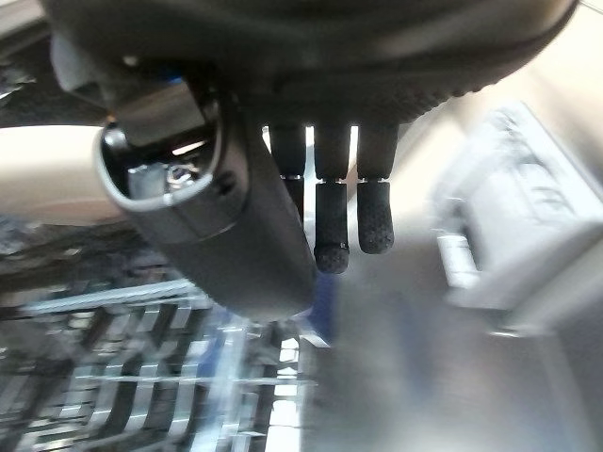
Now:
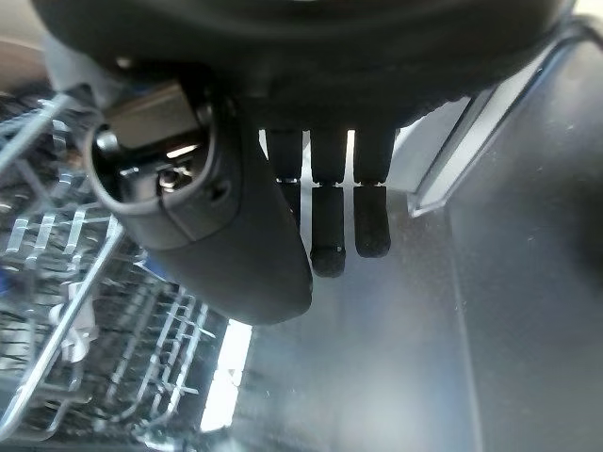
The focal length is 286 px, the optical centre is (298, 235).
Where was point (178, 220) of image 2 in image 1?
on the gripper
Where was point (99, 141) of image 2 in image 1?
on the gripper
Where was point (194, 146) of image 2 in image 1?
on the gripper
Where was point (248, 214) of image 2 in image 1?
on the gripper
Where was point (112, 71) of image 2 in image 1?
on the gripper
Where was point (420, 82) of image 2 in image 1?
on the gripper
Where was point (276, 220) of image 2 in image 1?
on the gripper
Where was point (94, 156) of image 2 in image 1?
on the gripper
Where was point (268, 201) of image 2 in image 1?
on the gripper
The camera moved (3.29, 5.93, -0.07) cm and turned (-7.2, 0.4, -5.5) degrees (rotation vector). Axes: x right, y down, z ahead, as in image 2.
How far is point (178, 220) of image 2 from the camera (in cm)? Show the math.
Match in image 1: it moves with the camera, so can't triangulate
Depth by eye ≈ 5.3 cm
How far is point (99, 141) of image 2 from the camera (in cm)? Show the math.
Match in image 1: it moves with the camera, so can't triangulate
Depth by eye ≈ 5.4 cm
